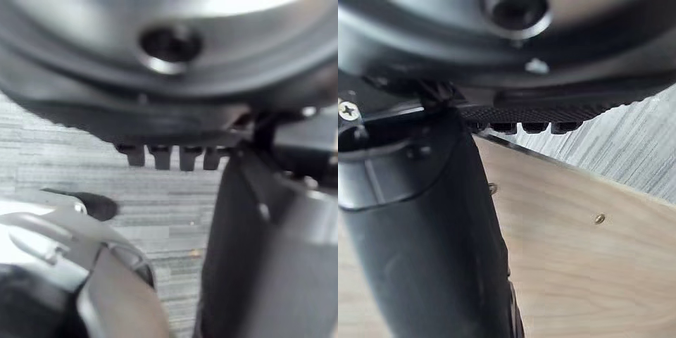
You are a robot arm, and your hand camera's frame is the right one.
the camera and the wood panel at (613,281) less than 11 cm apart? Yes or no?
no
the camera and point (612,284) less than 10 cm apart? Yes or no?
no
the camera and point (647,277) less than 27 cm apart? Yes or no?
yes
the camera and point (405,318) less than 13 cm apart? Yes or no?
yes
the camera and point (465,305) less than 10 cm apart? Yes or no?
yes
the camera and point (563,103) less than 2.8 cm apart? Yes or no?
no
